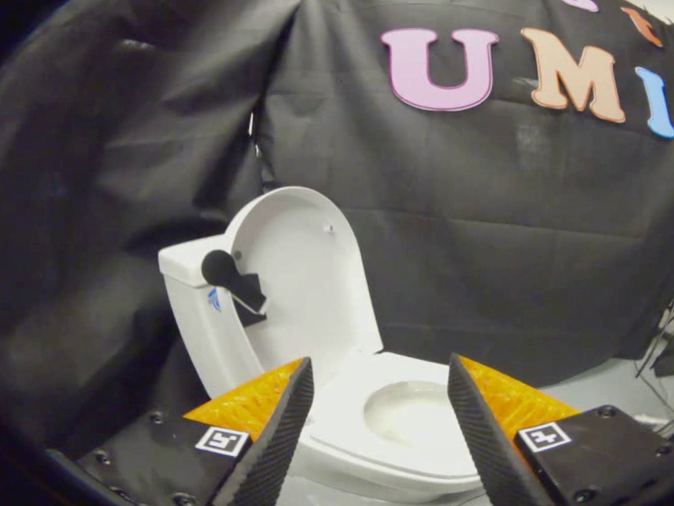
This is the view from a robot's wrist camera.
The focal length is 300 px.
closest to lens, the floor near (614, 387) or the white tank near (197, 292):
white tank
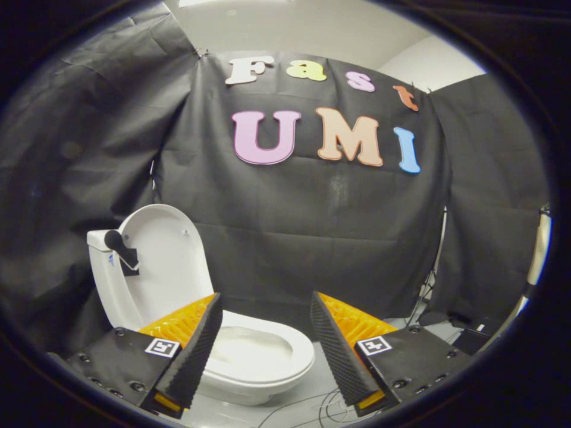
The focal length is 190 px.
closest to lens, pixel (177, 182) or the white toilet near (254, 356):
white toilet near (254, 356)
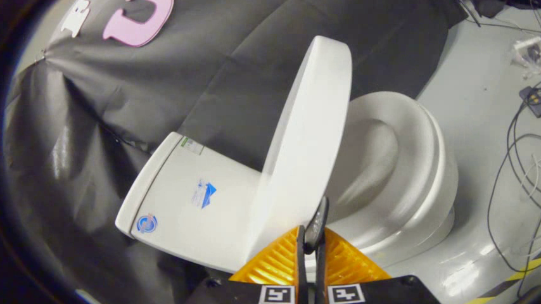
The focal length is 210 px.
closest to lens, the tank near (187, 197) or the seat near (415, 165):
seat
